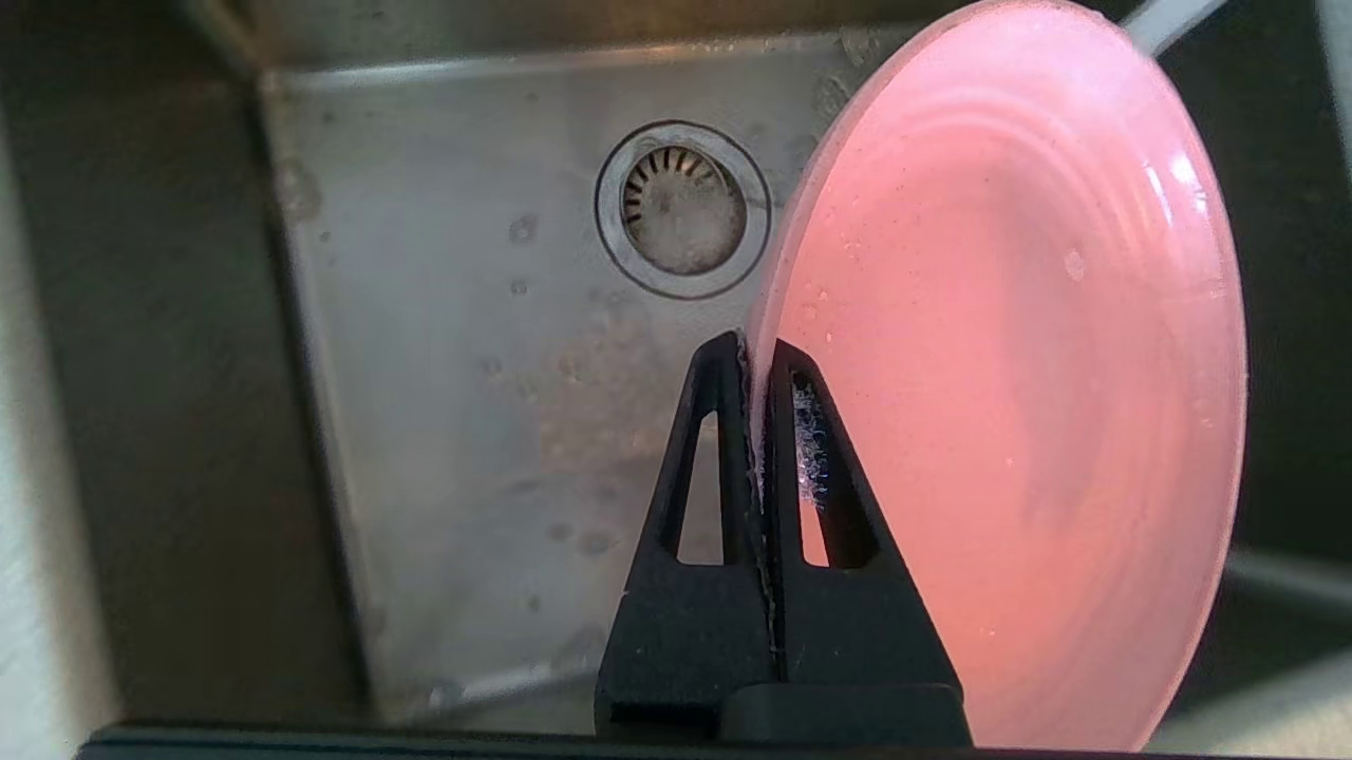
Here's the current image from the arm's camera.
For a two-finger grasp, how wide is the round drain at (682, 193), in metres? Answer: 0.110
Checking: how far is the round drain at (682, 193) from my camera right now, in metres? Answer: 0.428
